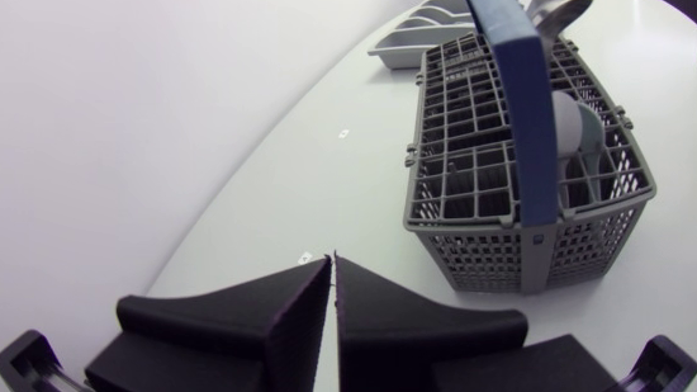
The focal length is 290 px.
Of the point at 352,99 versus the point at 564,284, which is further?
the point at 352,99

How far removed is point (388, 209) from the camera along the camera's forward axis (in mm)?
332

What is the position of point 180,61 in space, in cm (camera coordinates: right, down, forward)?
(-36.6, -29.0, 49.8)

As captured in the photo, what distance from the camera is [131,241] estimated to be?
0.505 meters

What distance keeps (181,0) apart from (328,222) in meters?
0.584

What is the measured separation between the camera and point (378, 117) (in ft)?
1.520

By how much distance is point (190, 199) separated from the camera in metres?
0.591

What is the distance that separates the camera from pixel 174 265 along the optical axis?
532 mm

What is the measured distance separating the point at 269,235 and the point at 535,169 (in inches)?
15.07

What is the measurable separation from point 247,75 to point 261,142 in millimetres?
171

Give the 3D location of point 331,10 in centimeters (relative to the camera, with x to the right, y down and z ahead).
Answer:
(-4.9, -53.7, 71.0)

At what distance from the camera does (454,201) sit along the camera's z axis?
15.4 cm

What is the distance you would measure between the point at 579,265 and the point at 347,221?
0.264m

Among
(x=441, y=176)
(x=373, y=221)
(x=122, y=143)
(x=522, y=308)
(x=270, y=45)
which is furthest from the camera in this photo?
(x=270, y=45)

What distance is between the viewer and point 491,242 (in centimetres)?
15.1

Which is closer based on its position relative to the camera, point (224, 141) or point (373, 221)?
point (373, 221)

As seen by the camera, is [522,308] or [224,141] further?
[224,141]

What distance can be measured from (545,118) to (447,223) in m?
0.083

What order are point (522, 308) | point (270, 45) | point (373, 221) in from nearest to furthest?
point (522, 308) < point (373, 221) < point (270, 45)

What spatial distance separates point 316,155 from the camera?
490 millimetres

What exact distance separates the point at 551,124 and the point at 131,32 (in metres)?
0.689

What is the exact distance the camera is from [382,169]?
0.381m

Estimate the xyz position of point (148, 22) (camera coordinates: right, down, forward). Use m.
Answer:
(-0.425, -0.366, 0.416)
